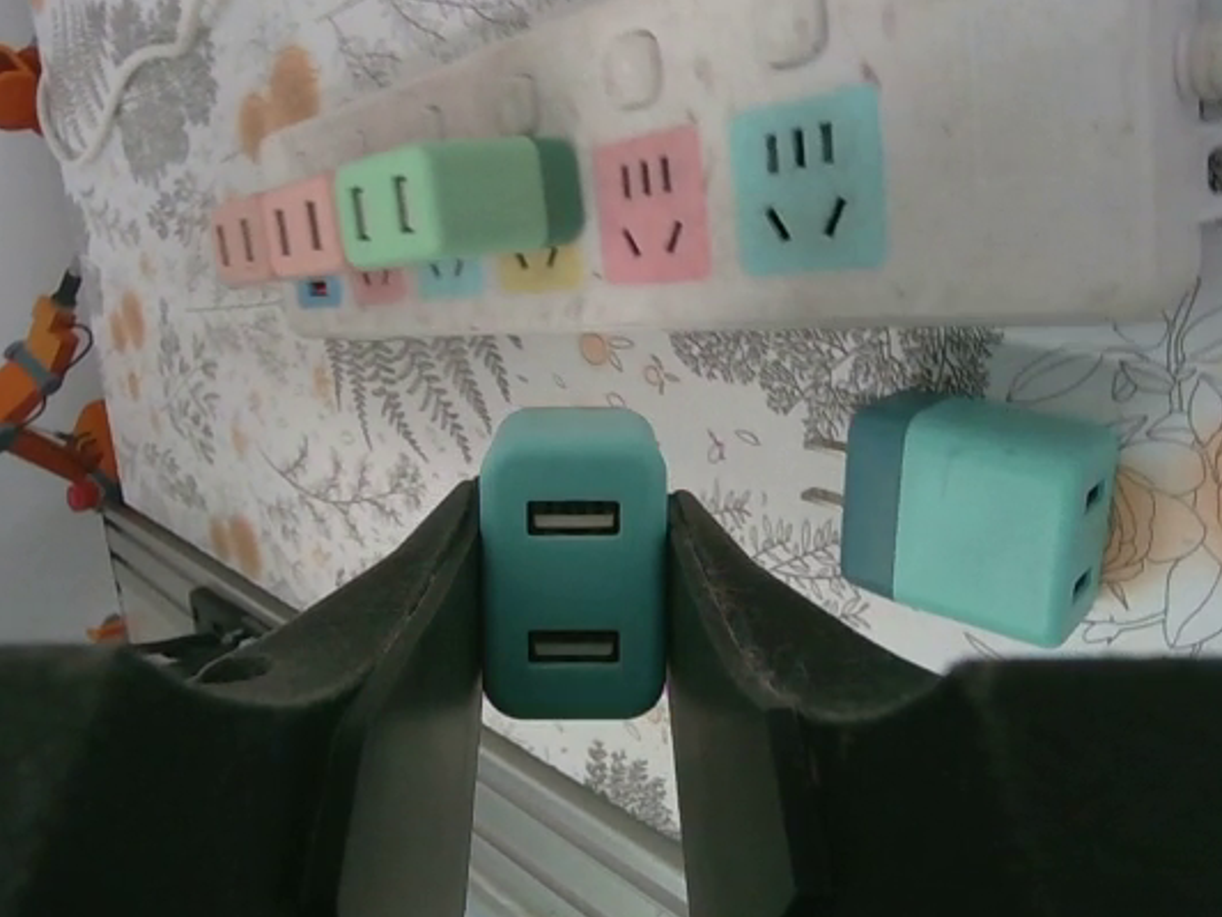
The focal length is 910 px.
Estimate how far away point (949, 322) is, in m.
0.163
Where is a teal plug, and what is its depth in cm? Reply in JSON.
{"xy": [570, 474], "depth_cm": 12.4}
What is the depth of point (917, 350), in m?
0.200
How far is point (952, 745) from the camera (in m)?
0.034
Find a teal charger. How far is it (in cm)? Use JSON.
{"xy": [975, 499], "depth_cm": 16.8}
